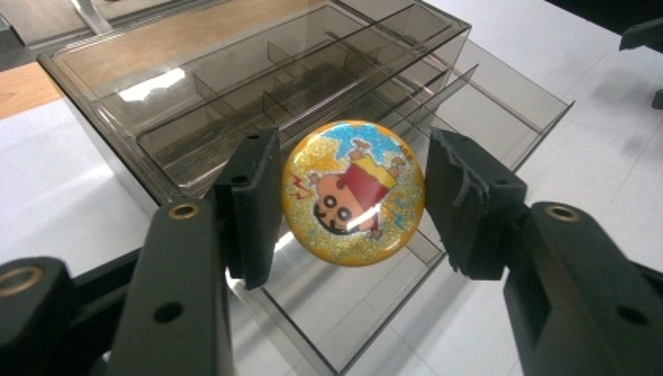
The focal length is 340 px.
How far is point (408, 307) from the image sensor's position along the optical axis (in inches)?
8.82

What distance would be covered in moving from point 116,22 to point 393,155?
190.8 cm

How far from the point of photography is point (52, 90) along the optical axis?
324mm

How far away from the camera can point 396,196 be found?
94mm

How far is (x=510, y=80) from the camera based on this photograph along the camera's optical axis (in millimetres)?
233

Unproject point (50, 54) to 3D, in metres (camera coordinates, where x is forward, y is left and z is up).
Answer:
(0.177, 0.147, 0.070)

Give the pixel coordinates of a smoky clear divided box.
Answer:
(258, 94)

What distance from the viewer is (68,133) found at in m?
0.273

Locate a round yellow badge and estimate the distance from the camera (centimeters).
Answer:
(354, 191), 9.3 centimeters

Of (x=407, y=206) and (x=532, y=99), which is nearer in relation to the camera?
(x=407, y=206)

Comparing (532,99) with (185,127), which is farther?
(532,99)

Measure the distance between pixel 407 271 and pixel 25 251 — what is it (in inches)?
9.85

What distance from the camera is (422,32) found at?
23.8 centimetres

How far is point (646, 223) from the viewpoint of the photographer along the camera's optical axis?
290mm

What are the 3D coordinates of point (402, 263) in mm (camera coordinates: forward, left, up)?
(242, -51, -54)

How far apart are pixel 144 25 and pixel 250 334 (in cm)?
20.1

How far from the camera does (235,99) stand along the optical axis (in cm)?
18.0

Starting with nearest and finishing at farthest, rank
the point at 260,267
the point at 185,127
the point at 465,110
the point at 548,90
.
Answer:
the point at 260,267
the point at 185,127
the point at 465,110
the point at 548,90

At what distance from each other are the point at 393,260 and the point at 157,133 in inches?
6.70
